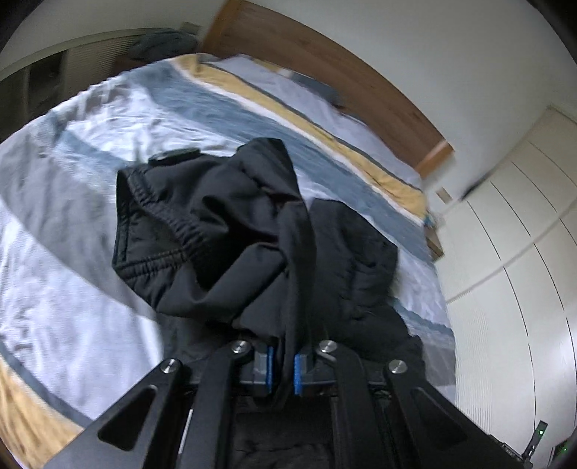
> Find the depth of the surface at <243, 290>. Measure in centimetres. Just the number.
9.9
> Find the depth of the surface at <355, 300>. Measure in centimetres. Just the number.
47.4
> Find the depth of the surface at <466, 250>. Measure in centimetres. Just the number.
138.2
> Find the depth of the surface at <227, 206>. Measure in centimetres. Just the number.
11.3
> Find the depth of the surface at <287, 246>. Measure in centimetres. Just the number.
10.5
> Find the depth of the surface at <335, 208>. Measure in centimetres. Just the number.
52.9
